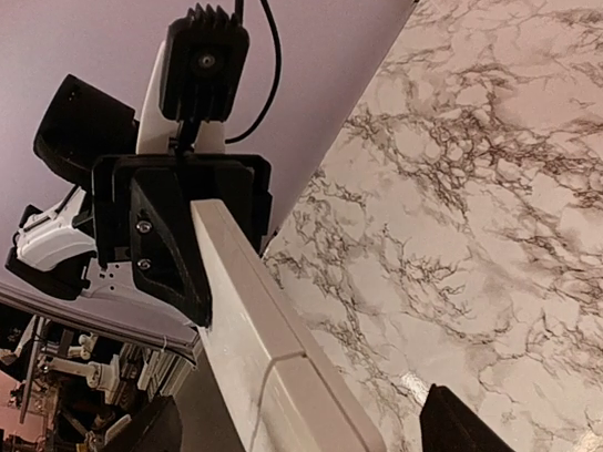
Relative to the camera, pixel column 310, row 389 sits at a depth of 84 millimeters.
Relative to the camera, pixel column 134, row 9 sits at a depth of 561 millimeters.
Relative to the camera, pixel column 418, row 260 sits at a depth of 487 millimeters.
Relative to the camera, pixel column 121, row 183 sits at a depth of 174 millimeters.
Relative to the camera, pixel column 565, row 158 sits at a depth of 361 millimeters.
Relative to the camera, pixel column 238, row 119 sits at a depth of 720 millimeters.
In camera coordinates, pixel column 456, row 23 has a depth of 576 millimeters.
Taking depth into account, pixel column 456, row 23 and pixel column 310, row 389 are 687 millimeters apart.
